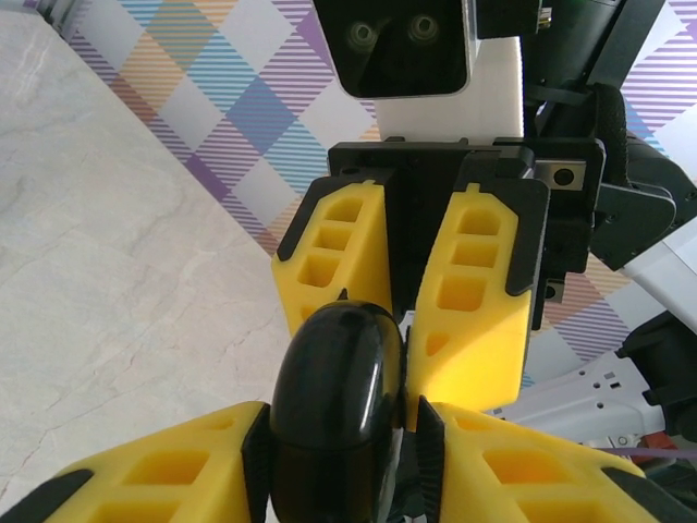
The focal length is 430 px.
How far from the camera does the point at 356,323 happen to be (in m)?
0.083

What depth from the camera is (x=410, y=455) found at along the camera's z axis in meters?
0.426

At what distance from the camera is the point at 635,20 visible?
0.178 m

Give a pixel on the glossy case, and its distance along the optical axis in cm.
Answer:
[332,403], 7.4 cm

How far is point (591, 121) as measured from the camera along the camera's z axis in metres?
0.201

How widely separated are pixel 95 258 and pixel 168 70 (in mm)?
391

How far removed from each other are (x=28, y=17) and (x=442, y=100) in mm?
720

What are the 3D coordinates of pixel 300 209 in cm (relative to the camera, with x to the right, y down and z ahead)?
(-1.3, -1.7, 13.5)

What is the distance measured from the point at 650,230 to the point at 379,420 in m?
0.202

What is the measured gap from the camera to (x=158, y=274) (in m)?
0.497

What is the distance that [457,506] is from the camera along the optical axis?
67 mm

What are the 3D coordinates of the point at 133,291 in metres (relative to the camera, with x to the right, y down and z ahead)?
(-0.224, 0.031, 0.457)

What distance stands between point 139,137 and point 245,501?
65.8 cm

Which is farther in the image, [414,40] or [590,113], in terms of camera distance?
[590,113]

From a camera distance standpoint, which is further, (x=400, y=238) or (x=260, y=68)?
(x=260, y=68)

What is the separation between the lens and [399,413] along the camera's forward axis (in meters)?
0.088

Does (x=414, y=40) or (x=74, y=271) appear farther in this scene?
(x=74, y=271)

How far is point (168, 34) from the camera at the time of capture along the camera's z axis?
66.4cm
